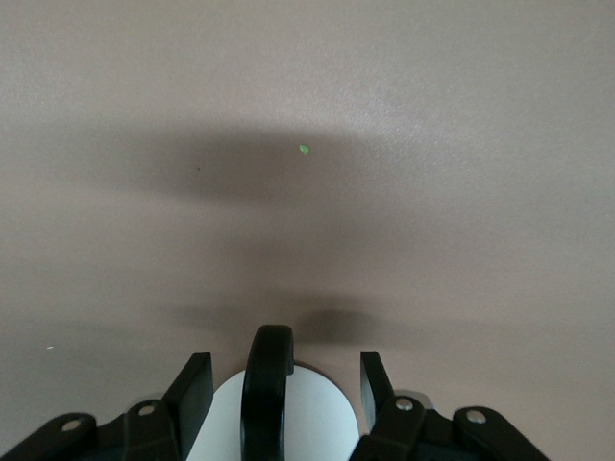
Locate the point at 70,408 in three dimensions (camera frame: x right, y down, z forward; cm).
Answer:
(-14.2, 10.5, 21.8)

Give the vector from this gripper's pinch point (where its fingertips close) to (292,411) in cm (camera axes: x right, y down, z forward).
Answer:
(0.2, 3.4, 2.9)

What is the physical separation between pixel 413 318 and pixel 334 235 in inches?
2.46

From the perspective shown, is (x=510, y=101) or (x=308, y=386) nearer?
(x=510, y=101)

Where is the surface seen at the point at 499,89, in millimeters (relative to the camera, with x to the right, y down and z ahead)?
(88, -66, 171)

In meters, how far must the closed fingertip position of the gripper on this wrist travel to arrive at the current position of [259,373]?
0.018

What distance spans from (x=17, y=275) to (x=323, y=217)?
0.167m

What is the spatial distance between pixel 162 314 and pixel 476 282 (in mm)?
168

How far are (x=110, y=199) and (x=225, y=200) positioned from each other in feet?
0.194

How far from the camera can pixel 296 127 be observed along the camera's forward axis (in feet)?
0.581

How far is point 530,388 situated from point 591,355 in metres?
0.036

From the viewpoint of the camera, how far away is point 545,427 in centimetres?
21.2

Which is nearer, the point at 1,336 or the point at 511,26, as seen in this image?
the point at 511,26

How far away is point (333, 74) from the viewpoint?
0.171 m

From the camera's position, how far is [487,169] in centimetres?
17.9

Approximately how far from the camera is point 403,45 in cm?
16.7

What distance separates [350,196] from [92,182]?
0.129 metres

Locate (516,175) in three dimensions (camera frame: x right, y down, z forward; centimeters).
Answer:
(10.0, -2.8, 18.0)

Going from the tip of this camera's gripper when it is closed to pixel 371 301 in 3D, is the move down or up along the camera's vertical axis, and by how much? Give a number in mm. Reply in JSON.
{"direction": "up", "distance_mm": 23}

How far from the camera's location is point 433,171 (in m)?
0.180

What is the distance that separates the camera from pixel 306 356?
0.206 m

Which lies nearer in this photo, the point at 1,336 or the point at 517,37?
the point at 517,37

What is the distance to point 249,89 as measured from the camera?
174 millimetres

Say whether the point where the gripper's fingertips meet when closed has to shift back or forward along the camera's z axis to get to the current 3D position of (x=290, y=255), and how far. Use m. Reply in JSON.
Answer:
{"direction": "forward", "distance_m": 0.029}

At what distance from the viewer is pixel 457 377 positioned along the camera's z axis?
0.676 feet
